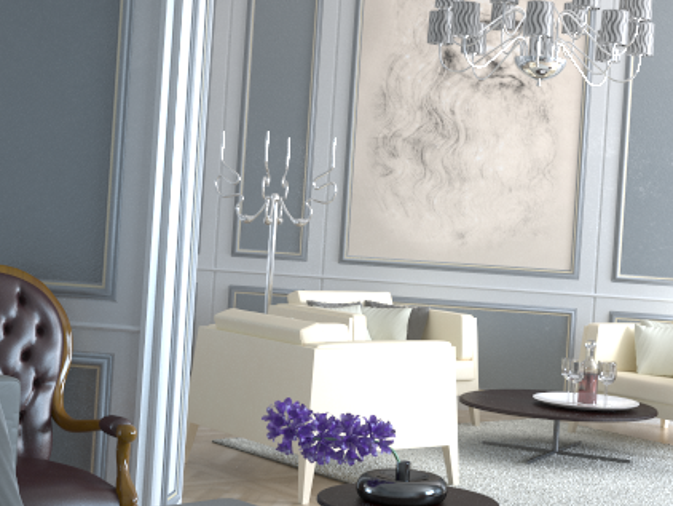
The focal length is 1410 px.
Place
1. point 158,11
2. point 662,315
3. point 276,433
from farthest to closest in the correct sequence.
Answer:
point 662,315 > point 158,11 > point 276,433

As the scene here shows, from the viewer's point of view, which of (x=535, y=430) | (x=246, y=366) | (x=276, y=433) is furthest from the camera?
(x=535, y=430)

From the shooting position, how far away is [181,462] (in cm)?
431

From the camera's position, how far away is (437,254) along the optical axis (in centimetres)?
758

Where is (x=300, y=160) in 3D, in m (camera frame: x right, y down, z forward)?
(-0.19, -0.50, 7.68)

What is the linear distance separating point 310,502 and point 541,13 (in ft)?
7.03

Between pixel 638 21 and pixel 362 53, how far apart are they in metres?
2.05

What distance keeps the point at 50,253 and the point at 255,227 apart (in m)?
3.65

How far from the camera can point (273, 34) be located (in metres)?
7.69

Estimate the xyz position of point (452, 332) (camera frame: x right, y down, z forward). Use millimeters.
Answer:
(570, 392, 6946)

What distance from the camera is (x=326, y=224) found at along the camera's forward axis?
7.68 meters

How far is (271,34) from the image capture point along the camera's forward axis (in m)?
7.69

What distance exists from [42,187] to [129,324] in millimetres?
463

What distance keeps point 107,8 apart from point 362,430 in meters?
1.58

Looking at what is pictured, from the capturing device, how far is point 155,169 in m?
4.04

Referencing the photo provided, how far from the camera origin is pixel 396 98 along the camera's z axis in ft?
24.9

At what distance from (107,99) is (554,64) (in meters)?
2.55

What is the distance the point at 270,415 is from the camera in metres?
3.15

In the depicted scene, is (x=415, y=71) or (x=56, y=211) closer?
(x=56, y=211)

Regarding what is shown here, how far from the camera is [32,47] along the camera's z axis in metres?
4.10

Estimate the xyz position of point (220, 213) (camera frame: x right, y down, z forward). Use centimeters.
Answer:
(-62, -22, 776)

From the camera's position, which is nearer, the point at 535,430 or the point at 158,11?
the point at 158,11

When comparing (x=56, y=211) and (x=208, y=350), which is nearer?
(x=56, y=211)
